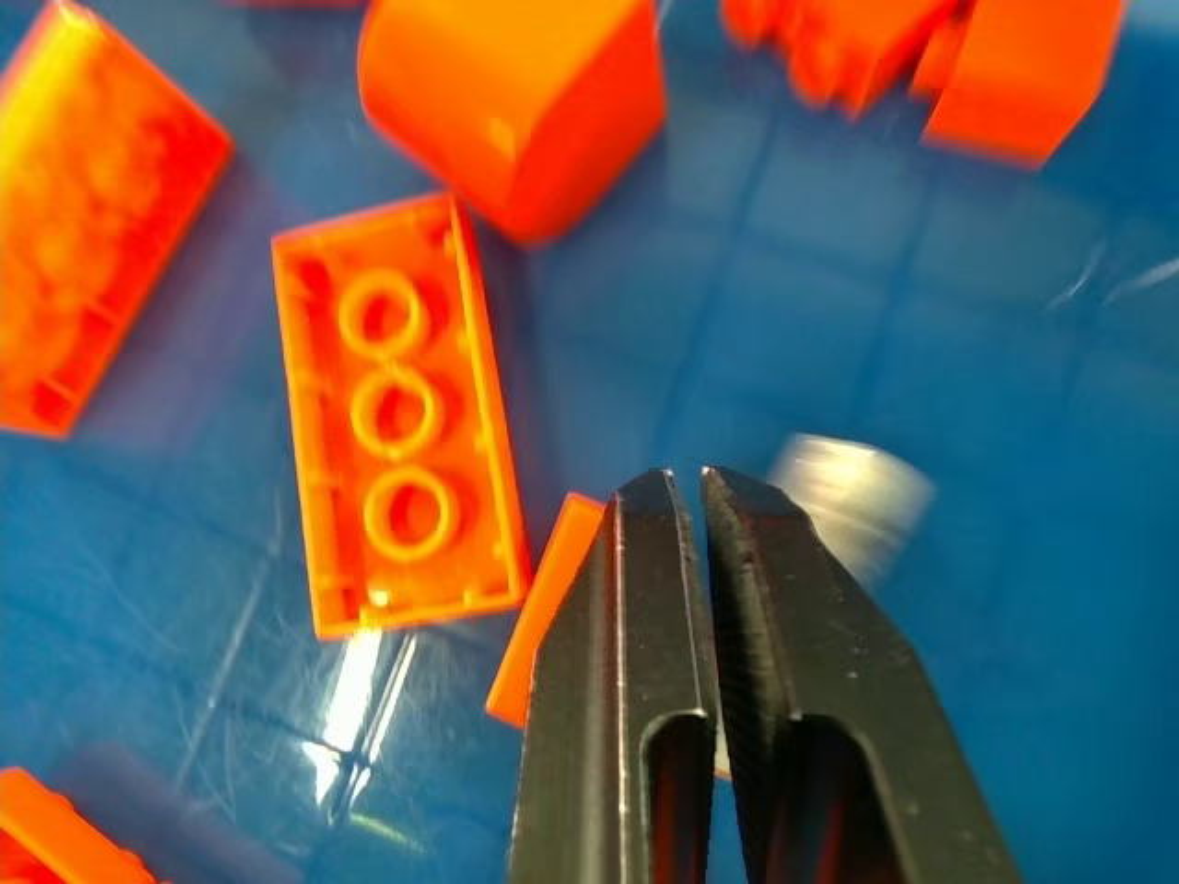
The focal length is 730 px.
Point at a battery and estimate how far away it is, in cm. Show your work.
Location: (850, 494)
Edge pixels: (785, 450), (905, 538)
Span in pixels = √((905 - 785)² + (538 - 450)²) = 149 px
Physical span ≈ 2.3 cm
Depth = focal length × physical span / span in pixels = 730 × 2.3 / 149 = 11.3 cm
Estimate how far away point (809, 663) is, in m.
0.06
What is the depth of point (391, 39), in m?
0.10
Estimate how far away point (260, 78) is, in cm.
13.9
